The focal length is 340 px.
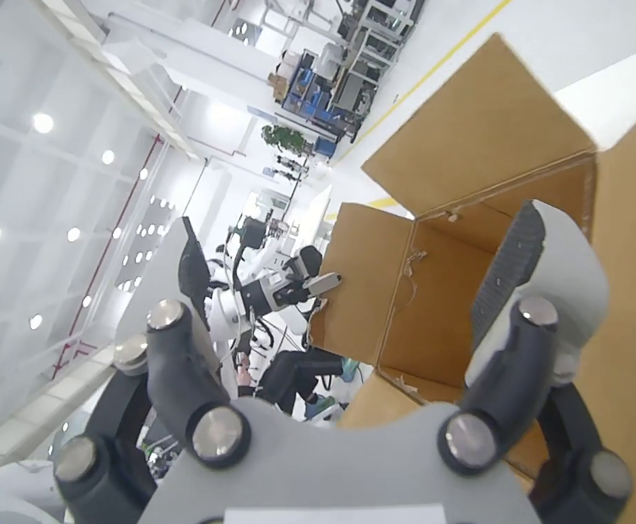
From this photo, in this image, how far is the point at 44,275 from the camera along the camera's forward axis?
21.748 ft

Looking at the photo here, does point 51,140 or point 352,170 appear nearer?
point 352,170

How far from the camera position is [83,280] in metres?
7.79

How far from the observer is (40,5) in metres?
4.44

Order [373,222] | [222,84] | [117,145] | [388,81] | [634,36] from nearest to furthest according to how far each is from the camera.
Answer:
[373,222] < [634,36] < [388,81] < [222,84] < [117,145]

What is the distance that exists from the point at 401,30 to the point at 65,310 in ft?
27.72

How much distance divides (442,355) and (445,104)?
374 millimetres

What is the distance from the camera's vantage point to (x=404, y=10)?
419.9cm

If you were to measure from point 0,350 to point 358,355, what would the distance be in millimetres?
7960

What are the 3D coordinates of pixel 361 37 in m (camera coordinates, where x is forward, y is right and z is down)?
(4.721, 0.607, -3.489)

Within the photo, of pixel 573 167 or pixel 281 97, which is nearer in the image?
pixel 573 167

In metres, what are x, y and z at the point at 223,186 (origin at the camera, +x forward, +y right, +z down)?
(7.471, -2.168, -1.668)

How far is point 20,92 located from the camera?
4.96 meters

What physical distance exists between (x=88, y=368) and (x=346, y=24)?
28.627 ft

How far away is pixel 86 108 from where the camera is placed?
6160 millimetres

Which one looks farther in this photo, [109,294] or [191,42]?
[109,294]

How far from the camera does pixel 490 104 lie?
25.8 cm

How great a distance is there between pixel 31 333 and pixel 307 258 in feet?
27.12

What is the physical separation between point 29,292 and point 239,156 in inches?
180.09

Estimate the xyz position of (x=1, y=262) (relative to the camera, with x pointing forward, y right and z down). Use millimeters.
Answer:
(5614, -5112, 22)

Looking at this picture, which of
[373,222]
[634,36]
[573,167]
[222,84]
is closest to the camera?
[573,167]

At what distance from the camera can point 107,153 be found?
7105 millimetres

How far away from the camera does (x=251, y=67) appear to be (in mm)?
5537
